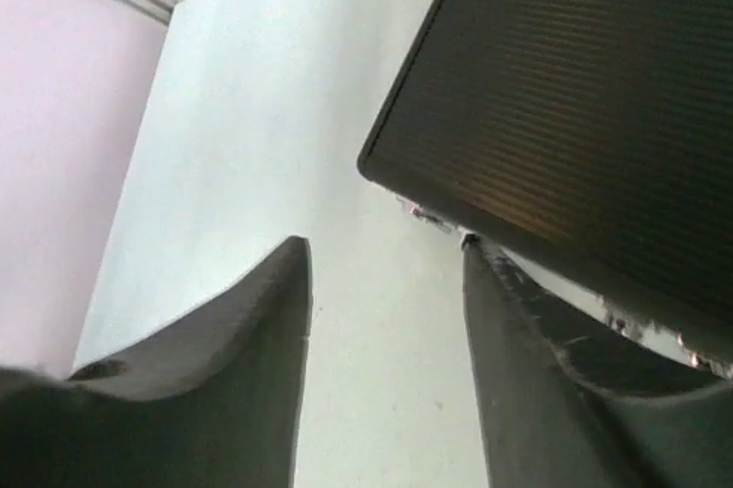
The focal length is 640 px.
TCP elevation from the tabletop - 23.4 centimeters.
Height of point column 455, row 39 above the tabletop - 6.2 centimeters.
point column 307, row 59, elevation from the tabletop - 0.0 centimeters.
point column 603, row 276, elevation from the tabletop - 6.3 centimeters.
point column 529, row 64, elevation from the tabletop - 6.3 centimeters.
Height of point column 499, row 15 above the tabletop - 6.3 centimeters.
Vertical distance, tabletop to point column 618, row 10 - 6.3 centimeters.
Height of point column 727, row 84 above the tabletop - 6.3 centimeters.
